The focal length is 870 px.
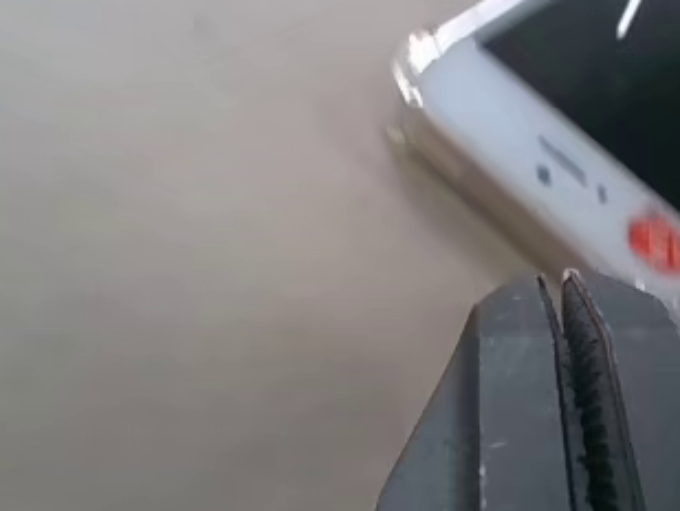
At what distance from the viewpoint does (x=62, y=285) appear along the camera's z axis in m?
0.12

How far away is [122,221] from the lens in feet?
0.41

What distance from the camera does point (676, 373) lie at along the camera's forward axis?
0.07m

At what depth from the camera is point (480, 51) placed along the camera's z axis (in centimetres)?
14.5

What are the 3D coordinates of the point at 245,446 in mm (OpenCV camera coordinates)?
(-11, 23, 108)

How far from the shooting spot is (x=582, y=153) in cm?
13.6

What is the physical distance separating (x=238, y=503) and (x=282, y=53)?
7.7 cm

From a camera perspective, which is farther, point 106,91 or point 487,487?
point 106,91

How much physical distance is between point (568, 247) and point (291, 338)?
1.72 inches

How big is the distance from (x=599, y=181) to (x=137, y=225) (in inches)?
2.73

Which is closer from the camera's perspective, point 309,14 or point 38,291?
point 38,291

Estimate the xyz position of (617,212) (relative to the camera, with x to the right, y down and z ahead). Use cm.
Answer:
(4.3, -0.7, 13.1)

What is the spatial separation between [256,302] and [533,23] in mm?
73

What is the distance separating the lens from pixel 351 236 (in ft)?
0.42

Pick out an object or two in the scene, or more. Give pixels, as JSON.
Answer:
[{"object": "clear plastic phone case", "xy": [417, 67]}]

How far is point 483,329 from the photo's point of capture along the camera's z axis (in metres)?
0.08

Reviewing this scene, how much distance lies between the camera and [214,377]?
112 millimetres

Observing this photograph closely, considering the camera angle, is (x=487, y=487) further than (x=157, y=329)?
No
